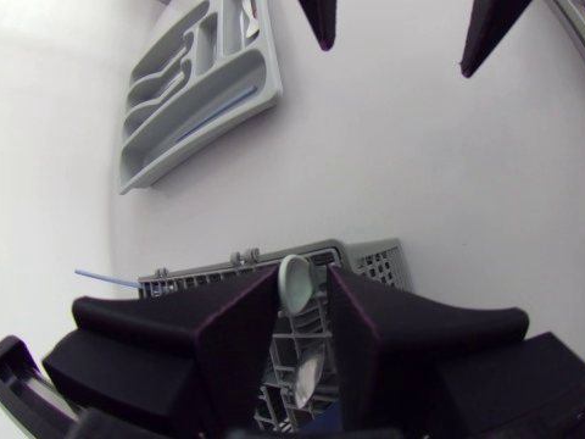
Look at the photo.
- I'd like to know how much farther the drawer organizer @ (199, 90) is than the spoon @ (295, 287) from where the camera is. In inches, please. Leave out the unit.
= 8.6
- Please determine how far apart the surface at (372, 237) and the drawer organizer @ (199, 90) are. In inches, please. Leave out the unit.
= 11.4
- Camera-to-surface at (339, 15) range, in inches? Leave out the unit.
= 9.7
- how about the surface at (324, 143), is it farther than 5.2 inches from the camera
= yes
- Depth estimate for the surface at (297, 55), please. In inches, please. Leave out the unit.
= 11.0
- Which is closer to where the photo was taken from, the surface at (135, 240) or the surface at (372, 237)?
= surface at (372, 237)
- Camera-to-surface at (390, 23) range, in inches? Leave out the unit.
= 8.4
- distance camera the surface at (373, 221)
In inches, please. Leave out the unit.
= 9.0
